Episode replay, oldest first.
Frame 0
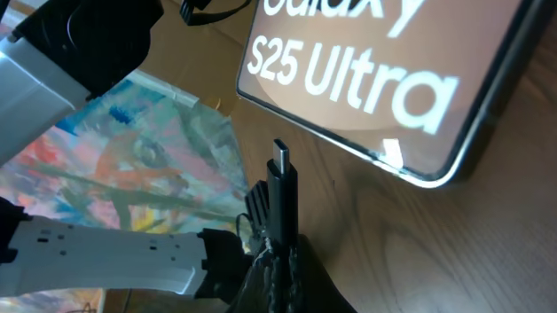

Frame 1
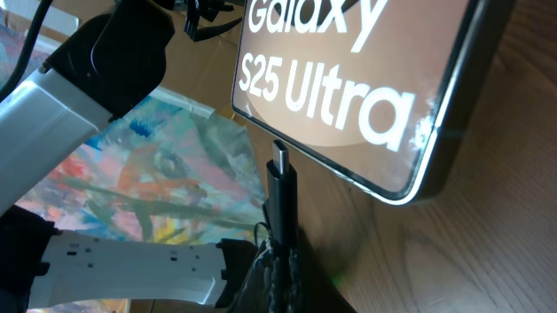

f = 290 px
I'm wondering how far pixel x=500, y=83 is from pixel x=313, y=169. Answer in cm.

31.9

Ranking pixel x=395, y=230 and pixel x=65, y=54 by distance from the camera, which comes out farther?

pixel x=395, y=230

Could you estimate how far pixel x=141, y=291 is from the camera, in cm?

31.6

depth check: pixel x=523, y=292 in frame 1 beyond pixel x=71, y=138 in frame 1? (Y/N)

Y

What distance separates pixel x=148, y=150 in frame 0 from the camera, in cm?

92.5

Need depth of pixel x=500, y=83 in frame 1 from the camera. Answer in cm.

32.9

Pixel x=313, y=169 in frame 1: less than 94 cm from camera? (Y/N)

Y

